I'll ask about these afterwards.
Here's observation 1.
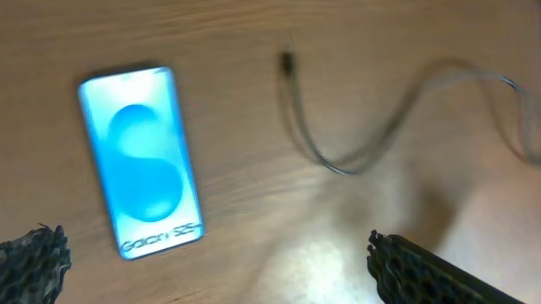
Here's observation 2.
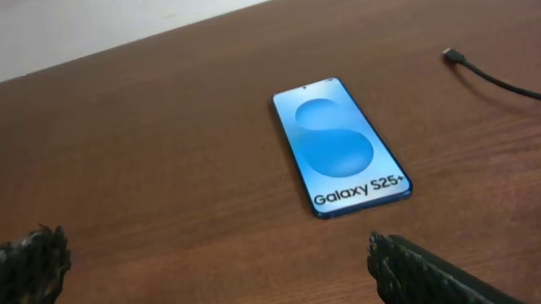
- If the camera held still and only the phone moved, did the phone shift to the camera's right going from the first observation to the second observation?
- Yes
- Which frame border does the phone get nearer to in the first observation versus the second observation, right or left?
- Left
